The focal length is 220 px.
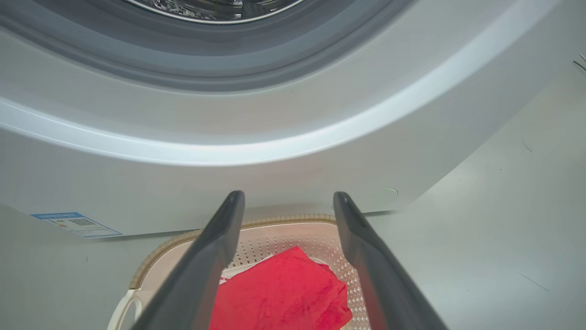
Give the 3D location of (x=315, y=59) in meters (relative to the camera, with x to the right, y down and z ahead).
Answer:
(0.019, -0.093, 0.178)

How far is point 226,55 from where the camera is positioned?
0.171 m

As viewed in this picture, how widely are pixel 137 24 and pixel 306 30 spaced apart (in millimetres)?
116

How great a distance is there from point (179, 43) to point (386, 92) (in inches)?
6.57

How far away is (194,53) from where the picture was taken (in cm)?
16.8

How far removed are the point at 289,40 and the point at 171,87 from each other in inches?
4.05

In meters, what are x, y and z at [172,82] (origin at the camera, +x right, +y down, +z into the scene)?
(-0.098, -0.077, 0.181)

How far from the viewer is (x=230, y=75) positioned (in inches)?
7.31

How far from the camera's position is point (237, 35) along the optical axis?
159mm

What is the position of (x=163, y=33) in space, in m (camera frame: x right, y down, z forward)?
(-0.090, -0.101, 0.153)

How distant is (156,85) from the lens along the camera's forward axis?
0.178m

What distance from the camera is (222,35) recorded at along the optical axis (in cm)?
15.9

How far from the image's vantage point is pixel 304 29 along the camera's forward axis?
0.158m

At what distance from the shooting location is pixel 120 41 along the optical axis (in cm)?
15.4

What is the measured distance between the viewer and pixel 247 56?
6.83 inches
